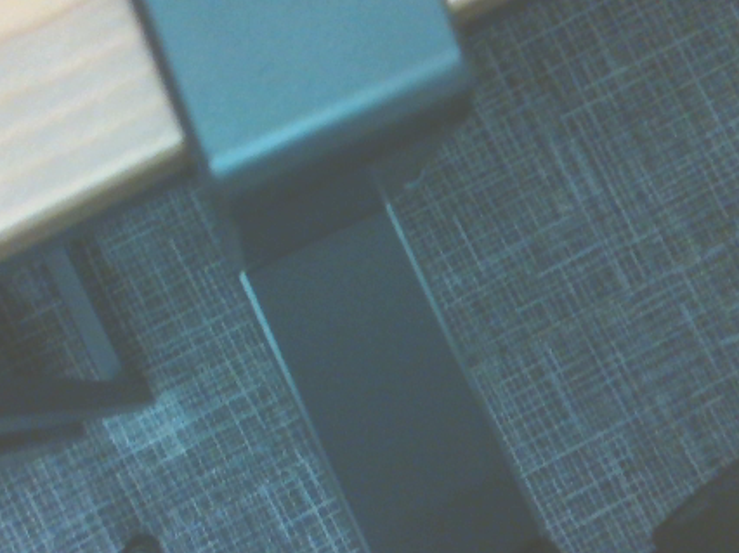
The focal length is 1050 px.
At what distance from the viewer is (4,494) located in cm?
86.5

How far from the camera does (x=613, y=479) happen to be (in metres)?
0.907

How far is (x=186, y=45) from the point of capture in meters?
0.134

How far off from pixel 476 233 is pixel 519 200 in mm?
48

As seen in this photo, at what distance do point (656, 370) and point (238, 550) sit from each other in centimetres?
38.7

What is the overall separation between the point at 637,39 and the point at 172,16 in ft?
2.848

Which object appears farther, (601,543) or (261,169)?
(601,543)

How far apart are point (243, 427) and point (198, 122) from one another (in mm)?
769

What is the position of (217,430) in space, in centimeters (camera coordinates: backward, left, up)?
(-88.2, 12.8, -13.1)

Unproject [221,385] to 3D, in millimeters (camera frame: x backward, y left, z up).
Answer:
(-886, 126, -93)

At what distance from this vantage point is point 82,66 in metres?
0.140

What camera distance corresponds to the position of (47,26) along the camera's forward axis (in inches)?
5.50

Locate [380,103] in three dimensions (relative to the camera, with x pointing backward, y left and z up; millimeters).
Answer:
(-137, -1, 22)

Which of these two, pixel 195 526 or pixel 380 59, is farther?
pixel 195 526

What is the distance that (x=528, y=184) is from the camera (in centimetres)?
92.5

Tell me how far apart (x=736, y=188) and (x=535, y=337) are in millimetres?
220

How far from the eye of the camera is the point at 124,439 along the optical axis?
2.878 feet

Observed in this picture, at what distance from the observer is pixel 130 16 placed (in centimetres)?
14.1

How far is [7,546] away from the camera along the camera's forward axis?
33.93 inches

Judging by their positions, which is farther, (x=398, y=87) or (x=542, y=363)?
(x=542, y=363)

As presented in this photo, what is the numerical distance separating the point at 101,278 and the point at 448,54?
0.788m
